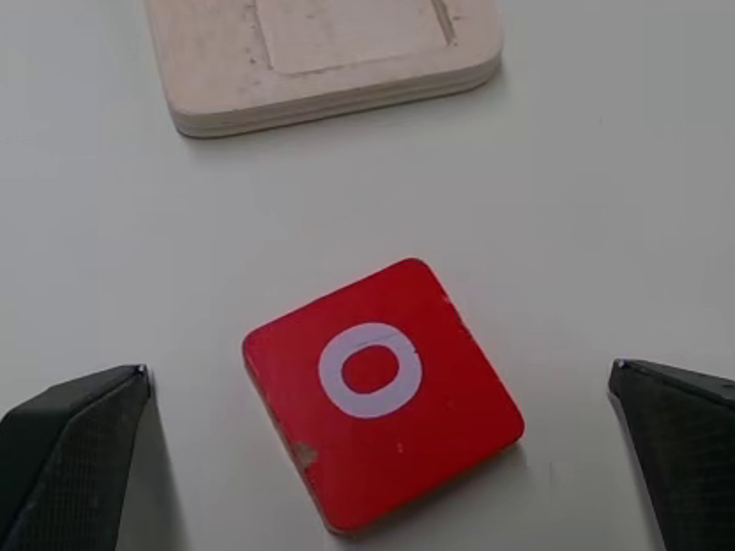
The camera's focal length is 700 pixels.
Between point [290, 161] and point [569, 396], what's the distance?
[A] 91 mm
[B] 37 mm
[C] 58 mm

C

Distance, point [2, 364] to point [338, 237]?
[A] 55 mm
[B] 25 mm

A

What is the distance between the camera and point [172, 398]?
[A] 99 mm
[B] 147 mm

A

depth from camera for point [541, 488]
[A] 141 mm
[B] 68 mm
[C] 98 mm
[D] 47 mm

C

